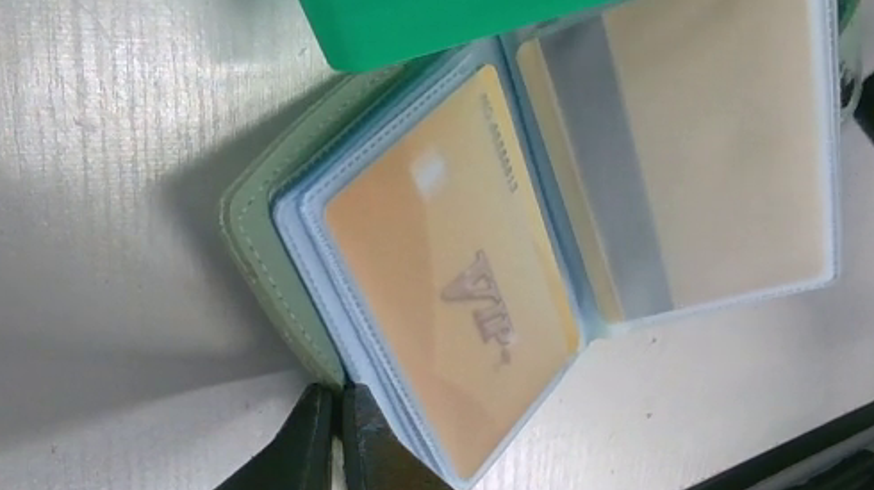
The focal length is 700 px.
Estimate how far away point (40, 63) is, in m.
0.112
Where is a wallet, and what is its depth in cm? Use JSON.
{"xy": [496, 204], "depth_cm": 15.5}
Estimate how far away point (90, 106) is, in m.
0.118
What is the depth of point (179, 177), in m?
0.129
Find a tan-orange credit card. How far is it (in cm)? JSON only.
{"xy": [437, 230], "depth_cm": 14.5}
